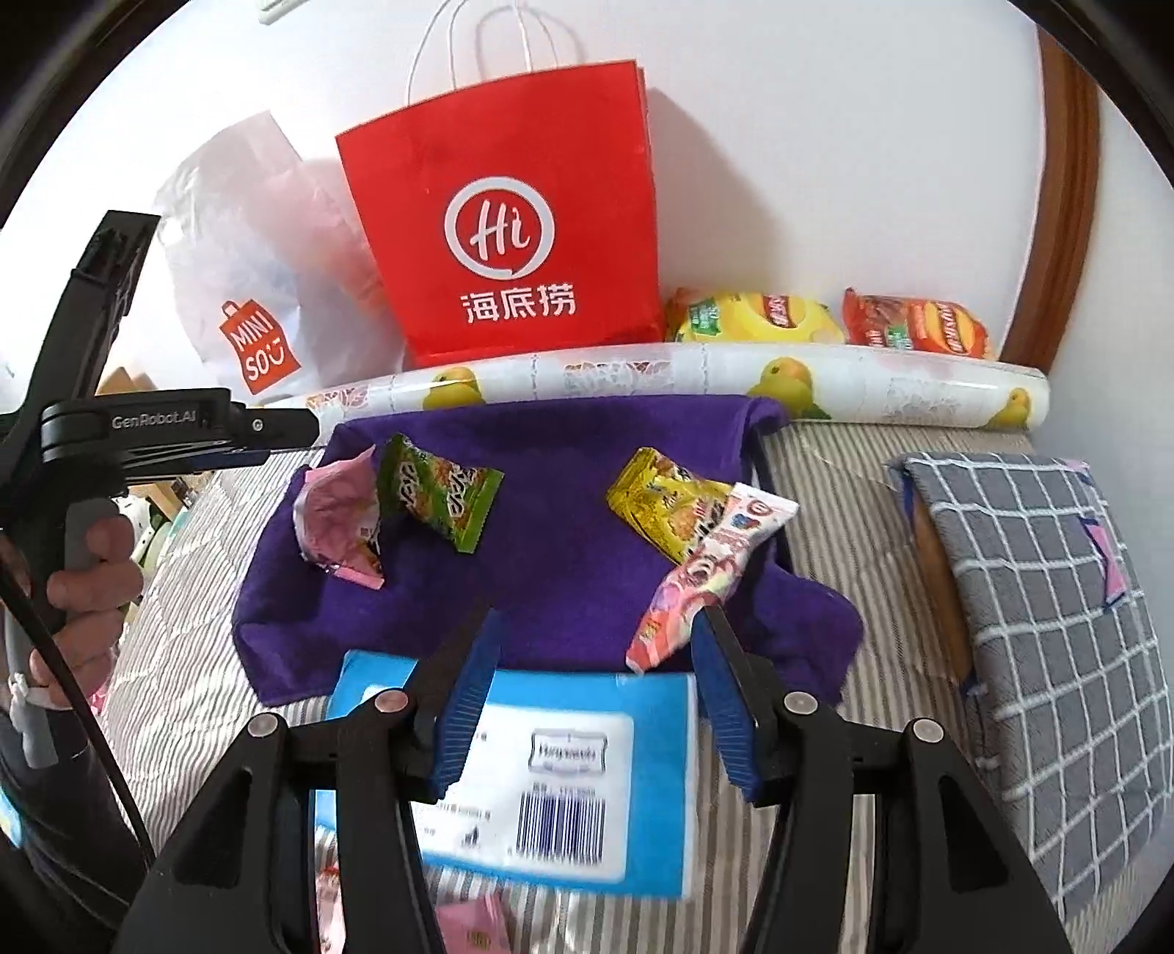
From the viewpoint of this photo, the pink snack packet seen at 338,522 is 255 millimeters away.
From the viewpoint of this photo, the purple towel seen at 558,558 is 271 millimeters away.
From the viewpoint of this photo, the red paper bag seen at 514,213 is 273 millimeters away.
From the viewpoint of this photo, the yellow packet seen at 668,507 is 239 millimeters away.
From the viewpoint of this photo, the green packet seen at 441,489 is 271 millimeters away.
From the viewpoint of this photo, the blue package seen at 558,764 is 141 millimeters away.
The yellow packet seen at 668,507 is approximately 58 millimeters in width.
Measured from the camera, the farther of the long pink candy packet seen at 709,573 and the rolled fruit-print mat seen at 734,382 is the rolled fruit-print mat.
